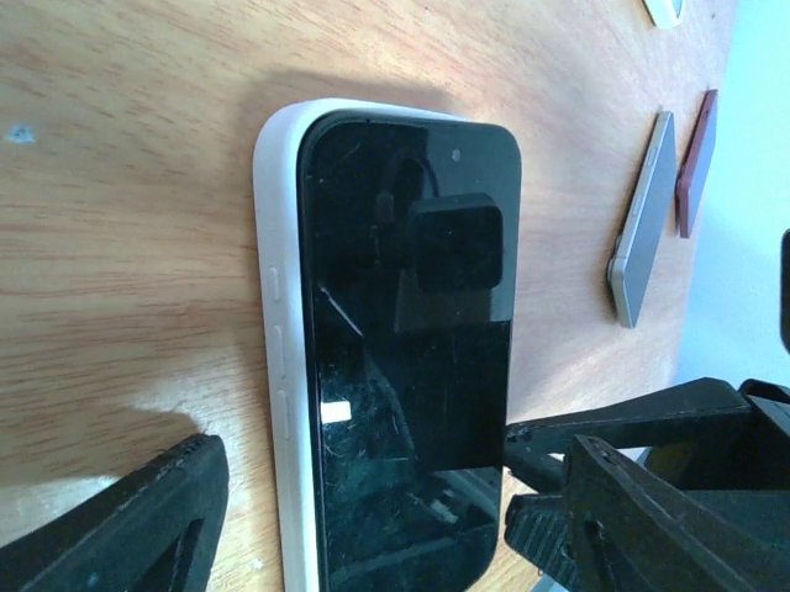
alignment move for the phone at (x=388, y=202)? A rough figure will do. Left 0 cm, then up 4 cm
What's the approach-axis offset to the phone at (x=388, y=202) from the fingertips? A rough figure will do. 3 cm
